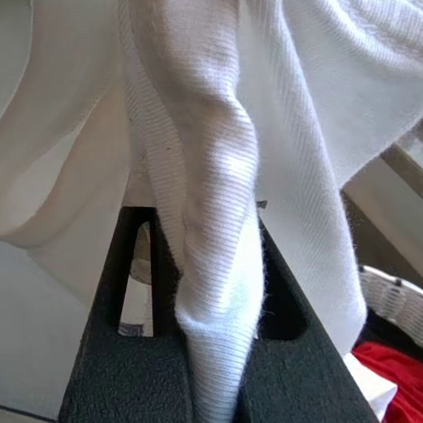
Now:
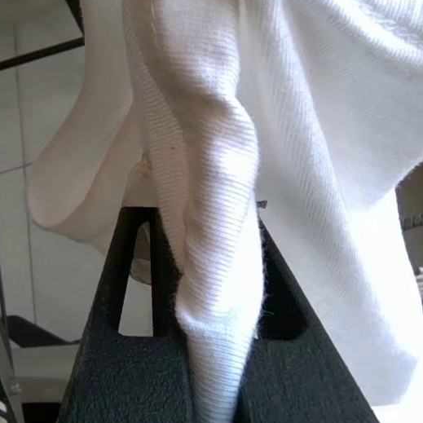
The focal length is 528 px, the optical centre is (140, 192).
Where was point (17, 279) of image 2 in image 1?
out of view
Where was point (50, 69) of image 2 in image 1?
out of view
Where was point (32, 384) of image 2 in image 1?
out of view
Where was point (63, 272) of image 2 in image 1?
out of view
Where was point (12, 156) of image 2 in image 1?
out of view
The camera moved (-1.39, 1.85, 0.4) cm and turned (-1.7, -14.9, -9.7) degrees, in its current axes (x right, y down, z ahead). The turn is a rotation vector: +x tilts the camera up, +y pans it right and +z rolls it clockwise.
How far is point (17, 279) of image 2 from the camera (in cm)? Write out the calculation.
Match in image 1: out of view, so can't triangulate
Estimated depth ≈ 111.0 cm
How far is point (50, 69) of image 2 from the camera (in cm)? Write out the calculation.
Match in image 1: out of view, so can't triangulate
Estimated depth ≈ 149.6 cm
